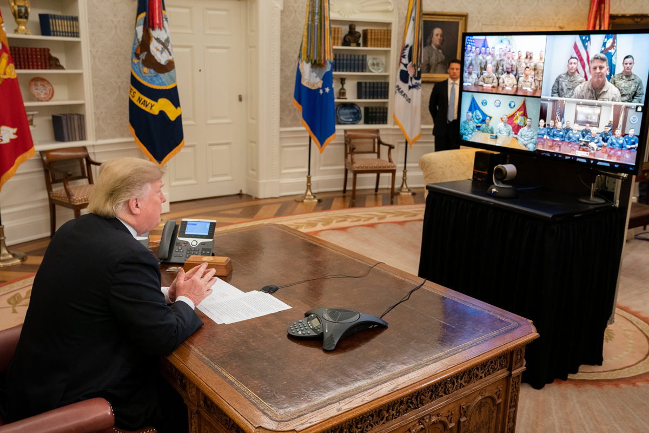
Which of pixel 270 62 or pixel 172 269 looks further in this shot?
pixel 270 62

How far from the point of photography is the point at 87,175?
5527mm

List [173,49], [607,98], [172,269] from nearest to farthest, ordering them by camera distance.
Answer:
[172,269] < [607,98] < [173,49]

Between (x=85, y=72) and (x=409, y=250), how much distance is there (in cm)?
362

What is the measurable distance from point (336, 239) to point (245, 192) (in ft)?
7.73

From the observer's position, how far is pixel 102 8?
18.0 ft

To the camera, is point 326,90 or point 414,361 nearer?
point 414,361

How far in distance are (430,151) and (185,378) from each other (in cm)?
686

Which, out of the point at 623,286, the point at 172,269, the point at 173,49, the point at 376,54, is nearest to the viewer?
the point at 172,269

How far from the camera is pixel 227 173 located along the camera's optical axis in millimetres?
7203

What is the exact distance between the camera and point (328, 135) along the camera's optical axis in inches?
270

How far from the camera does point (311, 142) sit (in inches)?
282

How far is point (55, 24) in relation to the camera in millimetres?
5176

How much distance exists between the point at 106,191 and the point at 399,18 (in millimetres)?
6415

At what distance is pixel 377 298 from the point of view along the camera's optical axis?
2.16 m

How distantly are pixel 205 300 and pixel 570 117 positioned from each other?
239cm

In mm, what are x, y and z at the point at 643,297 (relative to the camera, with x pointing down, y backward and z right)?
(629, -4262, 2470)

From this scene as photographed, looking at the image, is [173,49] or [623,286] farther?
[173,49]

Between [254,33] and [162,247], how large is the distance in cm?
478

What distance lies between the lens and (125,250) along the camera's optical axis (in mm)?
1688

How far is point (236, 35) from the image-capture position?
22.4 ft

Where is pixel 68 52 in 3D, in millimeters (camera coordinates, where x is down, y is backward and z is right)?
(-1658, -5566, -2581)

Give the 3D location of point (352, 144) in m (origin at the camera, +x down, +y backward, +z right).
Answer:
(-0.96, -7.32, 0.38)
